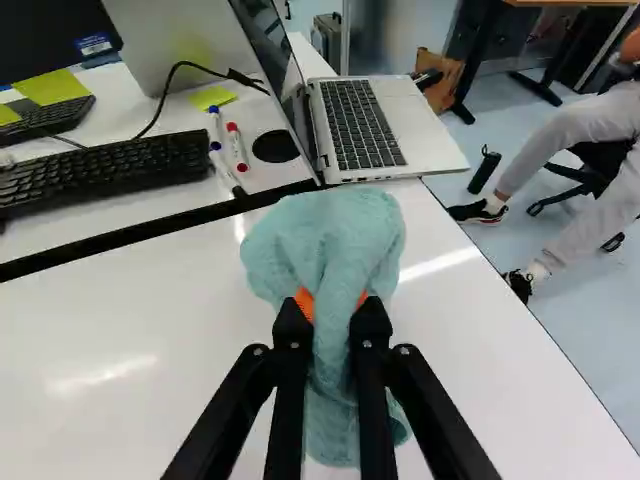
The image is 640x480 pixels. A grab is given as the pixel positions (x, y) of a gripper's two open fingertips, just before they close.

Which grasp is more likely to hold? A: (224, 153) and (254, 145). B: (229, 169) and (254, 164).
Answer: A

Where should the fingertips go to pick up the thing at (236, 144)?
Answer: [[227, 150], [250, 145]]

